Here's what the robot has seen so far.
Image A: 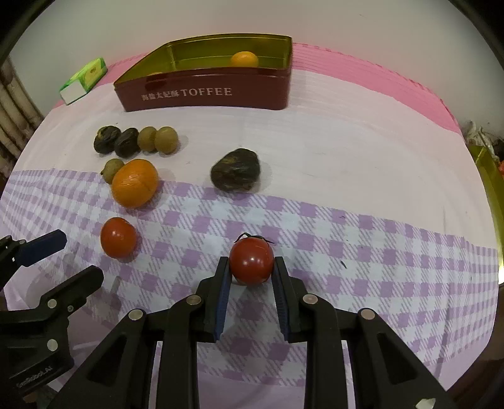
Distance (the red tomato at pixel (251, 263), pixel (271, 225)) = 4.4 centimeters.
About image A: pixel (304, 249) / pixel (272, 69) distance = 16.7 centimeters.
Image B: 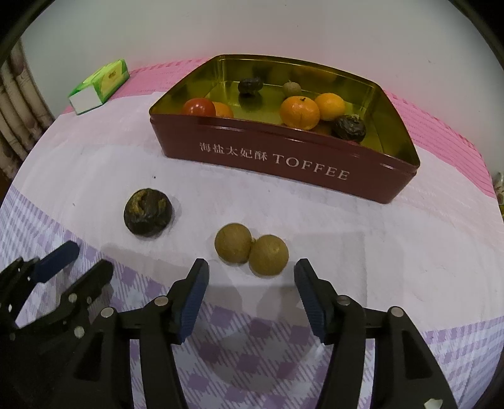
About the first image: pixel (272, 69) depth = 15.2 centimeters.
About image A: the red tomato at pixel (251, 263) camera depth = 10.7 centimeters.
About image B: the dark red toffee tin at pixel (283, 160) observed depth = 14.1 centimeters.
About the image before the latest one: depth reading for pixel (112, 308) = 11.6 centimeters.
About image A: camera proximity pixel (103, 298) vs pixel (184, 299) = Pixel (184, 299).
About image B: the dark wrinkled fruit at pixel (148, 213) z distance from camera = 12.0 centimeters.
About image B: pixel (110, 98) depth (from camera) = 27.0 centimeters.
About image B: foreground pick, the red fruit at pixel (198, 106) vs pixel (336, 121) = The red fruit at pixel (198, 106).
